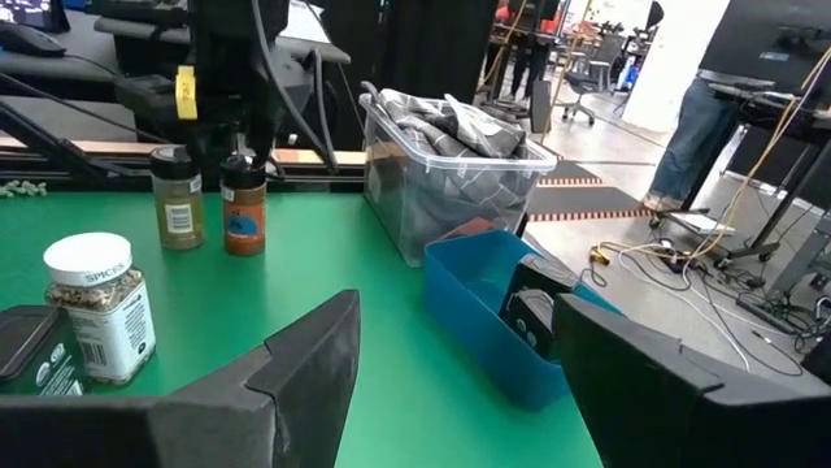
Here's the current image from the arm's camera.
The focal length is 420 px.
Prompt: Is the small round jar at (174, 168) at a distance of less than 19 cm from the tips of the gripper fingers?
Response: No

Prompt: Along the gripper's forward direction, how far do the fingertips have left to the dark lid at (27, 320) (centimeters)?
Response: About 11.8 cm

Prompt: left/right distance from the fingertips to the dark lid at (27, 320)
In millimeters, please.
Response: Left: 244 mm

